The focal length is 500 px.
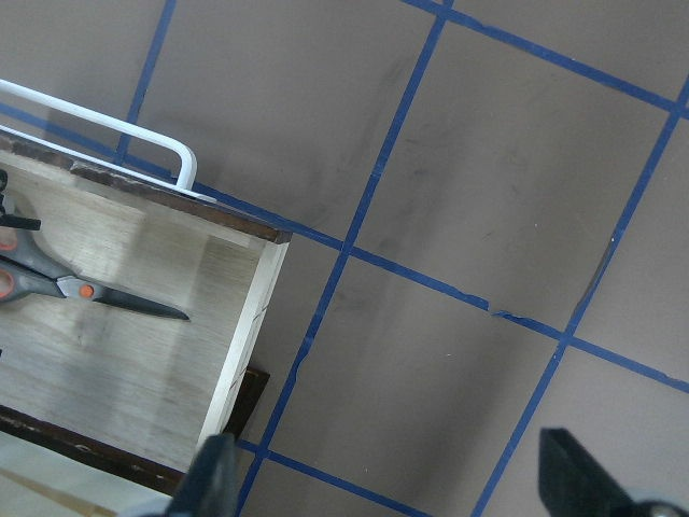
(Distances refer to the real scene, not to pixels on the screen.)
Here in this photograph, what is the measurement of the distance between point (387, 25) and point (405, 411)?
38.6 cm

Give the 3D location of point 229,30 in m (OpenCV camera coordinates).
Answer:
(-0.116, -0.215, 0.476)

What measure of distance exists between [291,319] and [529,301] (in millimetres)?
242

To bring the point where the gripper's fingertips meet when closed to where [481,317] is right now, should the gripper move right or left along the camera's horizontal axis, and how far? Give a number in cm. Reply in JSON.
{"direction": "right", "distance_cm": 12.2}

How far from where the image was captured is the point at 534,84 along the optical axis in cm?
46.9

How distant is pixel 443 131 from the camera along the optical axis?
47.9 centimetres

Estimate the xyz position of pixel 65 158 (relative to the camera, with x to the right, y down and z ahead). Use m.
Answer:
(-0.195, -0.066, 0.339)

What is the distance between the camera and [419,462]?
530 mm

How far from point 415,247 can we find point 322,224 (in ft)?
0.313

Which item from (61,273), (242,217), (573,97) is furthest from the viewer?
(573,97)

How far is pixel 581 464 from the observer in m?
0.121

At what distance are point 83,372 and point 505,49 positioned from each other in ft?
1.526

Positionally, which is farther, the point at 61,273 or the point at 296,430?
the point at 296,430

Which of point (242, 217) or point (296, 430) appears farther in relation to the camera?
point (296, 430)

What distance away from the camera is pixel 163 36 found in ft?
1.575

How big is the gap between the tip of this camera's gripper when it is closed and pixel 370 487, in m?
0.423

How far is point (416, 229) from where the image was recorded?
0.495 meters

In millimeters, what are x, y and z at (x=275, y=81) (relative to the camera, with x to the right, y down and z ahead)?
(-73, -168, 481)

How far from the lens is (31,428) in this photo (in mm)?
318

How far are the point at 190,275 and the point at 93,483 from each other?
0.156 m

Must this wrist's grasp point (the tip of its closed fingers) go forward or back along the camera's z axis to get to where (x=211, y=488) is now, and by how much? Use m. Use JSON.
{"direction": "back", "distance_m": 0.040}

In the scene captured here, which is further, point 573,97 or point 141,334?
point 573,97

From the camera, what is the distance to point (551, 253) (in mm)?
491

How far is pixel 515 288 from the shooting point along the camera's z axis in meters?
0.498

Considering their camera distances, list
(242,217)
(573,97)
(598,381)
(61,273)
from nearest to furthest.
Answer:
1. (242,217)
2. (61,273)
3. (573,97)
4. (598,381)

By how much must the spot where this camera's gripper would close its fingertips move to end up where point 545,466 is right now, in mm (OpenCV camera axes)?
(45, 0, -18)

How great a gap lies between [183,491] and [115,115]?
0.470 meters
